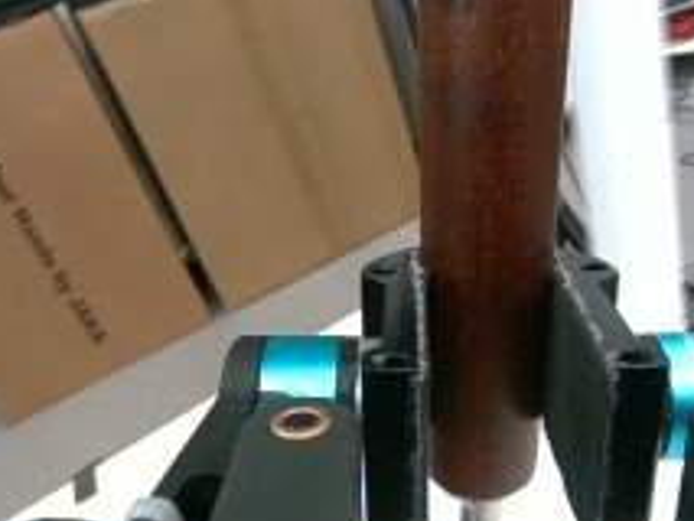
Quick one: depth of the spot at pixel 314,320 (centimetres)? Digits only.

213.9

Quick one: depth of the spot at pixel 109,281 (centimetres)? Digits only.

215.0

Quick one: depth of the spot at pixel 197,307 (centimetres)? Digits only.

228.8

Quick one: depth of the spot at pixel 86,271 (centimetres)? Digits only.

211.2

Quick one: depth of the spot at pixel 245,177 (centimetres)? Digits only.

220.8

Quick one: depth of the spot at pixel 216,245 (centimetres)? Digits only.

224.3

